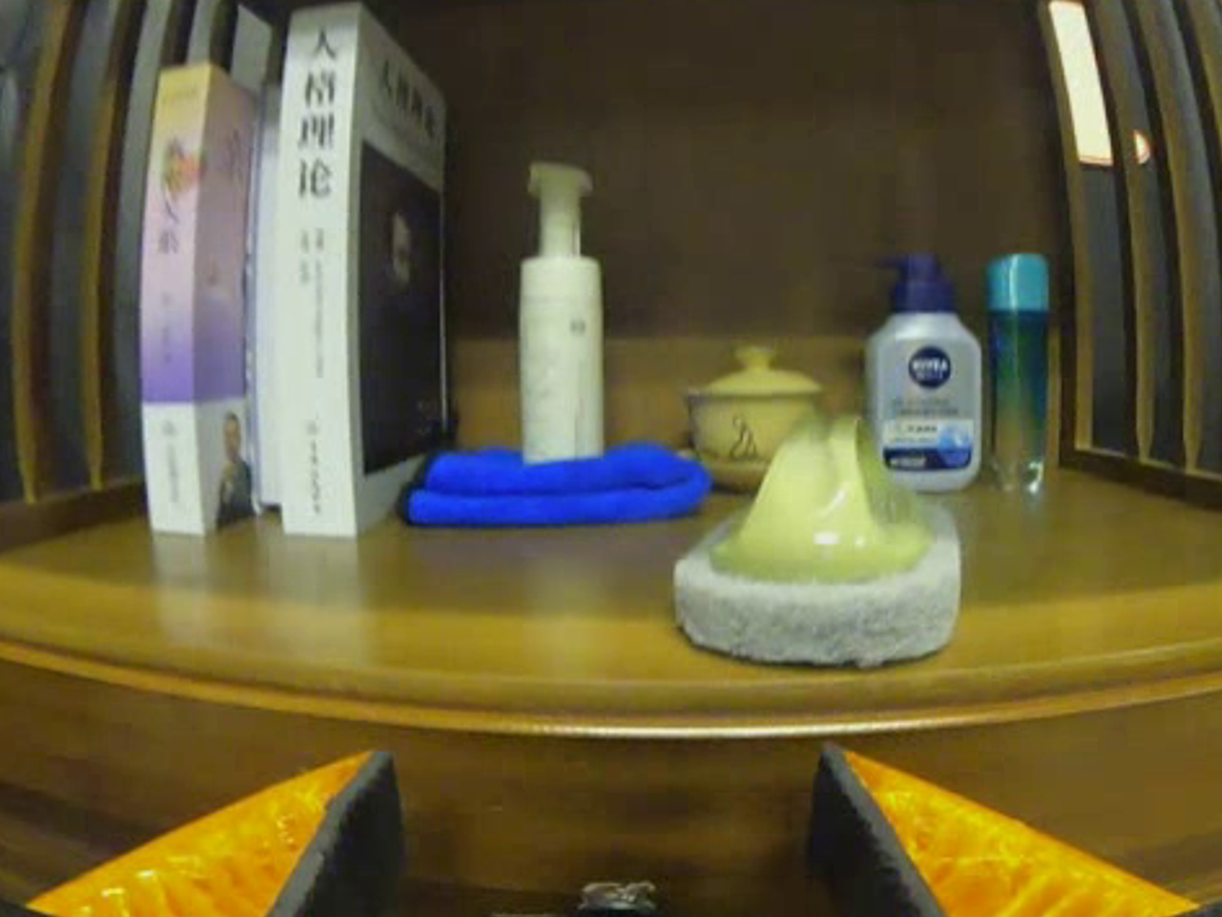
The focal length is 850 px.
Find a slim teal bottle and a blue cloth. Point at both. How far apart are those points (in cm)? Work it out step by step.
Slim teal bottle: at (1013, 278), depth ≈ 41.6 cm
Blue cloth: at (635, 485), depth ≈ 37.9 cm
Gap across the image ≈ 23.7 cm
Depth gap = 41.6 − 37.9 = 3.7 cm
Straight-line distance = √(gap across the image² + depth gap²) = √(23.7² + 3.7²) = 24.0 cm
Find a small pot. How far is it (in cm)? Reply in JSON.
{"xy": [749, 407], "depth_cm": 42.9}
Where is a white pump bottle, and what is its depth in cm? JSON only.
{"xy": [565, 278], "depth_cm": 42.8}
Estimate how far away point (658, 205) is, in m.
0.520
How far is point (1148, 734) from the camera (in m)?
0.165
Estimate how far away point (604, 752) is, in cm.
17.3
